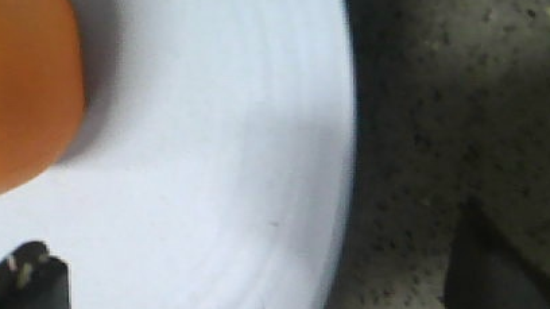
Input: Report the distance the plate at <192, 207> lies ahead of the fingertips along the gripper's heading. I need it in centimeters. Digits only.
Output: 6.9
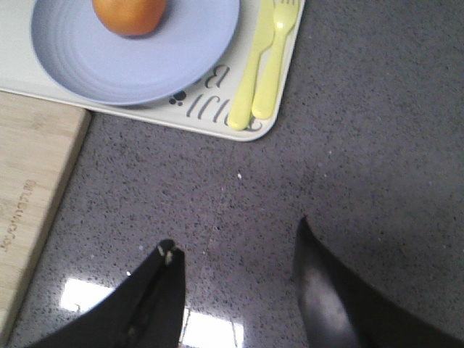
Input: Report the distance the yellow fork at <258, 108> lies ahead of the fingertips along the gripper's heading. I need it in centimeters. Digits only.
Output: 26.3
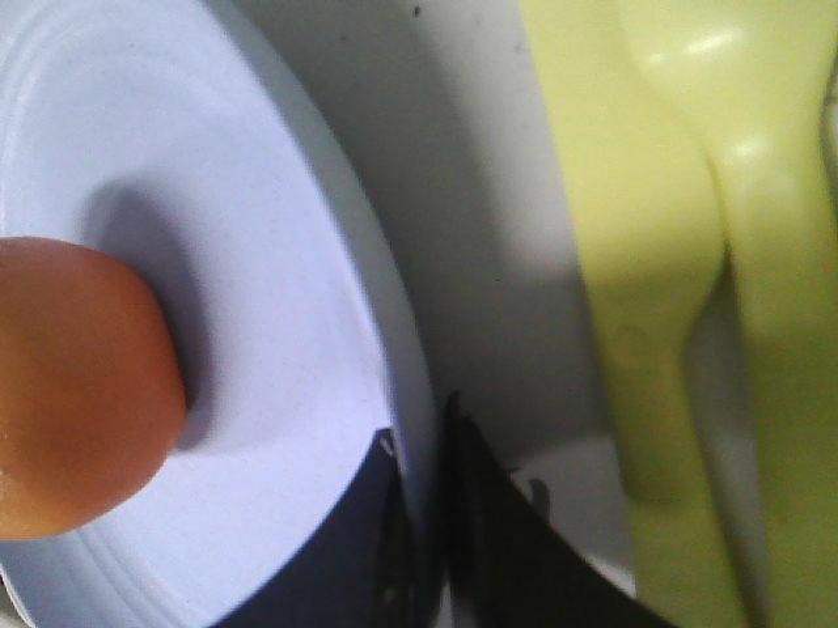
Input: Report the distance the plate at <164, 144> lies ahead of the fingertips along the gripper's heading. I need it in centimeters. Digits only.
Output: 5.4
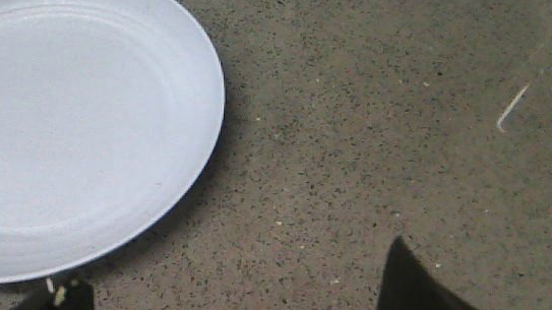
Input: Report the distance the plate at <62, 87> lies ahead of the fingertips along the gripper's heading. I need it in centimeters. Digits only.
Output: 23.0
